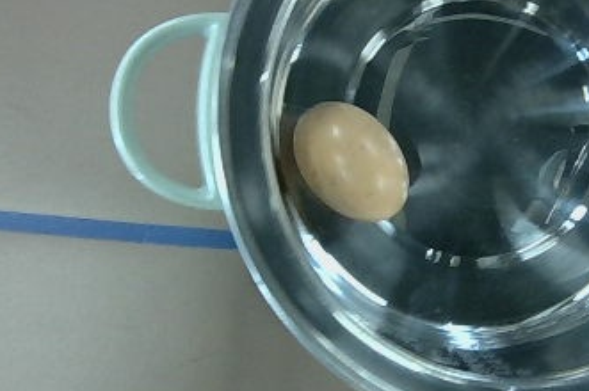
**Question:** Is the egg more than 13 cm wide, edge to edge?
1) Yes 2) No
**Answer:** 2)

